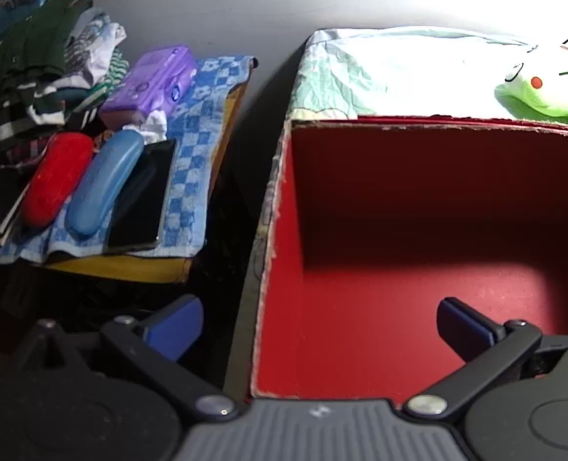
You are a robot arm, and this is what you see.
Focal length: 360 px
I need to know: is the surface at (237,392) nearer the camera than the blue checked towel at (196,140) is? Yes or no?
yes
Hey, which is nearer the camera, the surface at (46,285) or the purple pouch at (151,83)?
the purple pouch at (151,83)
For this image, determine the depth of the surface at (159,173).
0.442 m
